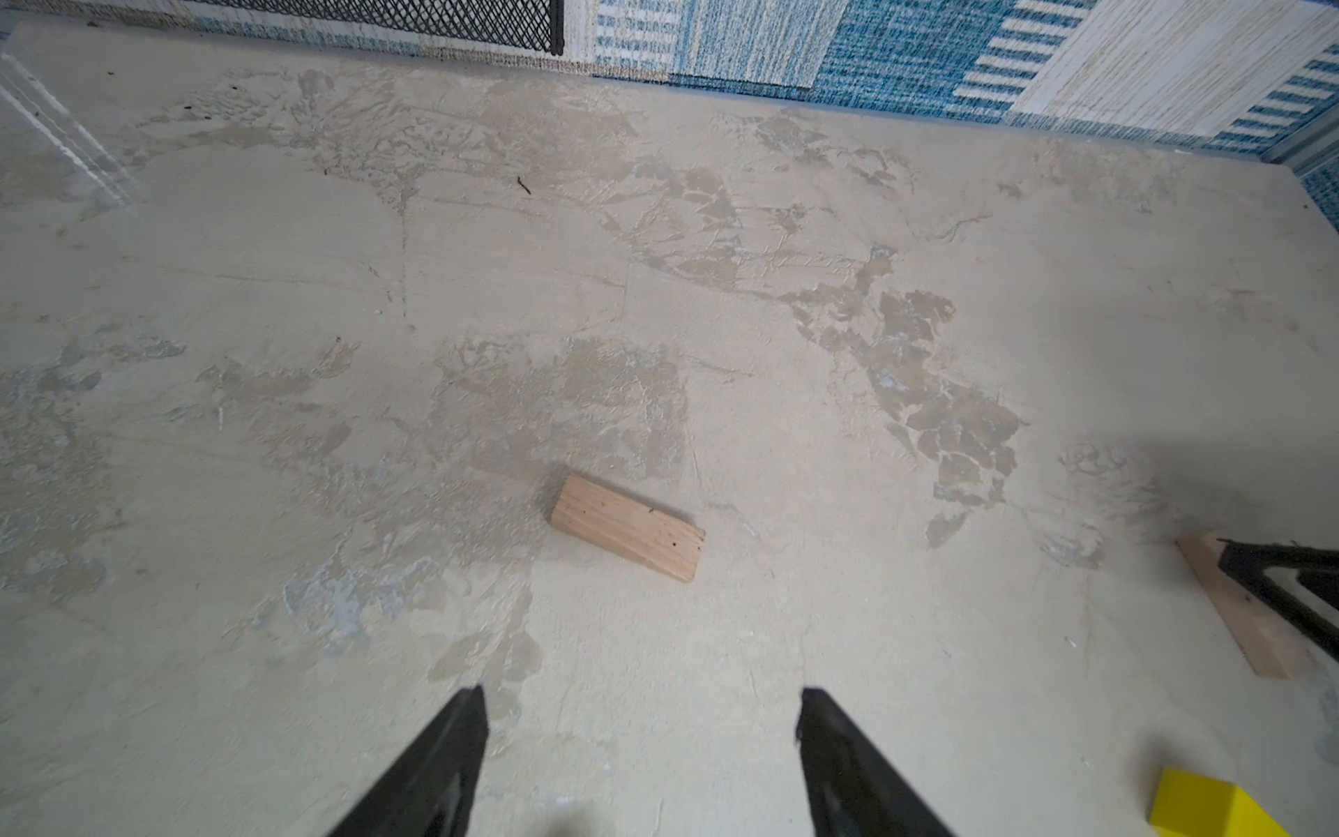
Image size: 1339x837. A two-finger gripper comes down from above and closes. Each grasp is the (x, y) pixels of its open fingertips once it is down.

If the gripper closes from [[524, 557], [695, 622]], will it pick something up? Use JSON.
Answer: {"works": false, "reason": "misses"}

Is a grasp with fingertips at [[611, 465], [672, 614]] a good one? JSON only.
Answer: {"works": true}

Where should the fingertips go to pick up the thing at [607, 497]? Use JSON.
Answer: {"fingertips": [[611, 579], [642, 487]]}

